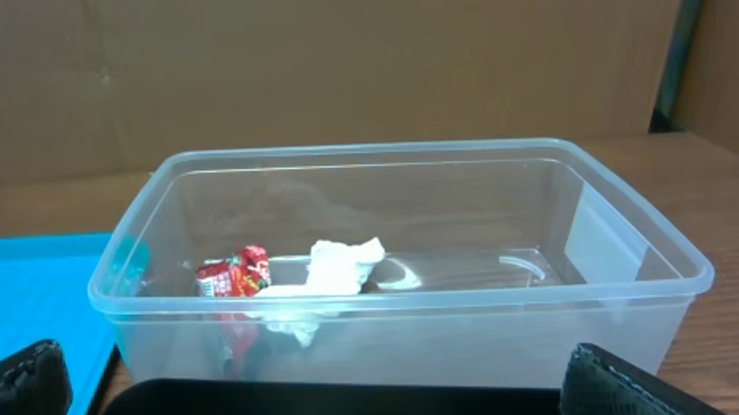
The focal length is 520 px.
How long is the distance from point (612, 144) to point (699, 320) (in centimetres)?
31.2

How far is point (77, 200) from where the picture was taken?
0.519 m

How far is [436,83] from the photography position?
589mm

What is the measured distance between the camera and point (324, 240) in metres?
0.430

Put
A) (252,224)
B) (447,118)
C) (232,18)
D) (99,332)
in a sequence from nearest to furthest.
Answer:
(99,332), (252,224), (232,18), (447,118)

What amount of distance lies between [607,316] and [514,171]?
172 mm

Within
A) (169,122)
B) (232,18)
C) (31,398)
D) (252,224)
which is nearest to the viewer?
(31,398)

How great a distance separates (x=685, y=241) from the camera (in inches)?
10.95

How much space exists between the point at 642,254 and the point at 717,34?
42.4 cm

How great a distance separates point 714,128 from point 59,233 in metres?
0.702

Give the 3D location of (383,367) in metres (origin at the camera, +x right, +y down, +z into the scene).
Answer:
(0.006, 0.082, 0.273)

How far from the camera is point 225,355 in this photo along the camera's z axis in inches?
10.35

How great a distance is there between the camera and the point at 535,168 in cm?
41.2

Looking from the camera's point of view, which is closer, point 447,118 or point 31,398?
point 31,398

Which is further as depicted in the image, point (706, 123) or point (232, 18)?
point (706, 123)

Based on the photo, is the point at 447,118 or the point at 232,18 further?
the point at 447,118

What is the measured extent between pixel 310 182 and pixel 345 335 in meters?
0.172

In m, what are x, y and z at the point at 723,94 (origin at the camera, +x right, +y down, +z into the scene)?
(0.382, -0.123, 0.596)

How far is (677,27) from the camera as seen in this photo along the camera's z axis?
1.999 feet

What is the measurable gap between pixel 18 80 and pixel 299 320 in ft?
1.545

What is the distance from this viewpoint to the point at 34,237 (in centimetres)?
42.5

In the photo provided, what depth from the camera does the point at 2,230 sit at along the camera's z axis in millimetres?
467

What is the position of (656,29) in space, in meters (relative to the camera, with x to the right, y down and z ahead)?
(0.317, -0.199, 0.599)
